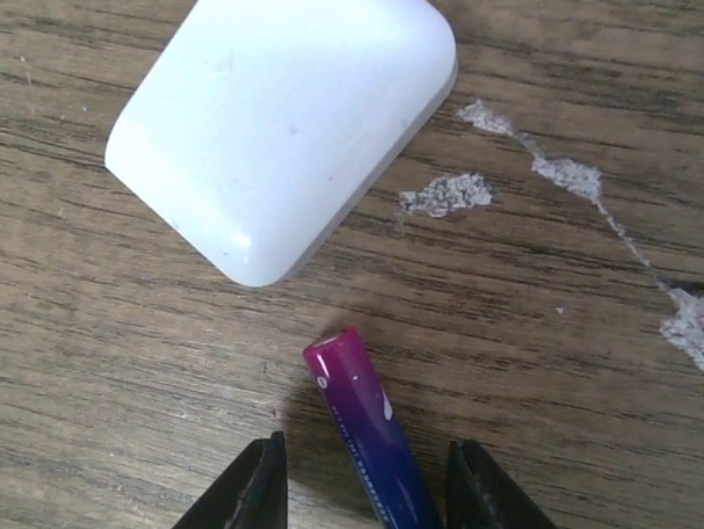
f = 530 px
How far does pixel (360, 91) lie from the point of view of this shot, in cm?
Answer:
Approximately 8.0 cm.
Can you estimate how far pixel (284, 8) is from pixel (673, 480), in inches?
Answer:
Approximately 4.0 in.
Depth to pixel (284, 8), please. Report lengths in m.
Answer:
Approximately 0.080 m.
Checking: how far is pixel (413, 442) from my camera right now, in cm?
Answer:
Approximately 9.6 cm.
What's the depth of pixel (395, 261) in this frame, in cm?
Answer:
Approximately 9.3 cm.
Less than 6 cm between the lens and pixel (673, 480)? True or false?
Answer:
False.
